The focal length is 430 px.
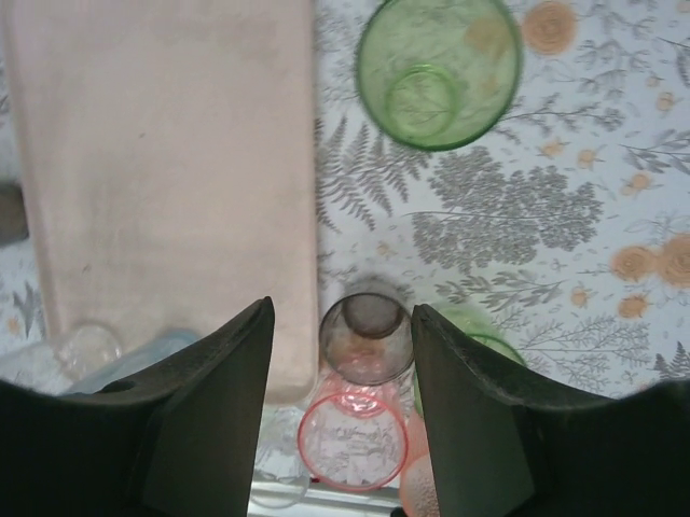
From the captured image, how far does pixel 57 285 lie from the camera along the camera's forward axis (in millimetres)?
412

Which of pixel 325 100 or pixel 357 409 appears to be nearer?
pixel 325 100

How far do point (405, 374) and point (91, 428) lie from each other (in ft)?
1.211

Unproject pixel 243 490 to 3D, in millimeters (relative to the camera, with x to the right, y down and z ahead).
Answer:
(-27, 60, 108)

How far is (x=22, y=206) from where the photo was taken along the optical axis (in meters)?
0.390

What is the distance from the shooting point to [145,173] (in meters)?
0.380

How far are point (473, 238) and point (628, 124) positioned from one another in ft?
0.487

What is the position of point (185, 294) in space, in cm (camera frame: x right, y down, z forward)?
(-15.2, 3.6, 40.0)

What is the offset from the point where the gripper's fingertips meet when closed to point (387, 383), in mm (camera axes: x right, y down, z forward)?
(32, 78, 173)

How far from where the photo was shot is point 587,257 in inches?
14.08

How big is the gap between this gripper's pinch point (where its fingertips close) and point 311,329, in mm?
251

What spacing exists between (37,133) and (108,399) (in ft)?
1.394

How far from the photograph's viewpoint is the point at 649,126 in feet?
1.089

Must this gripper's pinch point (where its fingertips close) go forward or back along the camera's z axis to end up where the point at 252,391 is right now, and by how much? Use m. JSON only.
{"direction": "back", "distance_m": 0.032}

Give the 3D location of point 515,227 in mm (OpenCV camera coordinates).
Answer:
(143, -25, 359)

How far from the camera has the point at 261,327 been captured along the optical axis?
0.127m

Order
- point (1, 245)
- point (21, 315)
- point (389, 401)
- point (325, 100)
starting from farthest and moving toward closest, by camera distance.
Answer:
point (21, 315)
point (1, 245)
point (325, 100)
point (389, 401)

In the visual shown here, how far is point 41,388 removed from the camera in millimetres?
443

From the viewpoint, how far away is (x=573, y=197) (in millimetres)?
349

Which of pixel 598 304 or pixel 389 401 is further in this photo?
pixel 598 304

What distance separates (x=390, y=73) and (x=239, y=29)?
0.130 metres

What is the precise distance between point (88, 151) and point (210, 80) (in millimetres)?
132

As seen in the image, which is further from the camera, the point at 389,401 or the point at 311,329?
the point at 311,329

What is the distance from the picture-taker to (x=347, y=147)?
36.0 centimetres

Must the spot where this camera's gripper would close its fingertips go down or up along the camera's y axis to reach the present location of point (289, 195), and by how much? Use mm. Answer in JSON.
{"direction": "up", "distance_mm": 73}

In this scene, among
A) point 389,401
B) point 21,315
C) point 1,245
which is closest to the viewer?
point 389,401

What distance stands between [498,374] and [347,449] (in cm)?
37.9
